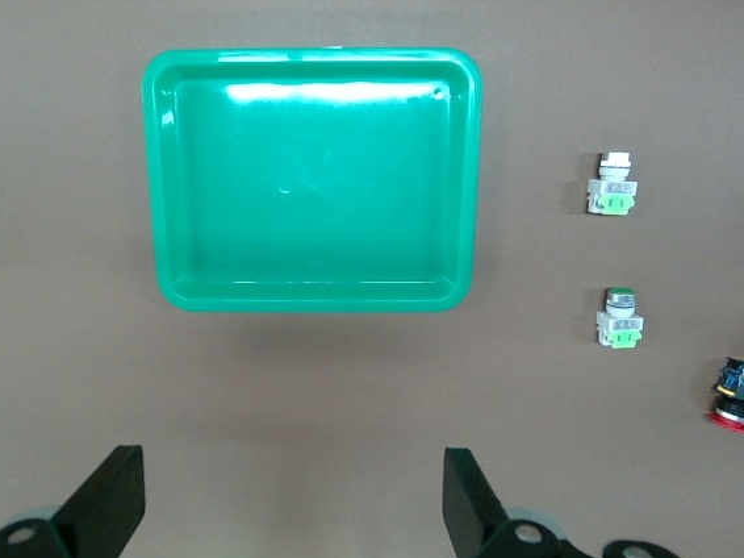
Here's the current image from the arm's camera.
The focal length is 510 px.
Question: How far do the arm's fingertips sit from the green tray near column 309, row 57 (centimeters)?
Answer: 41.8

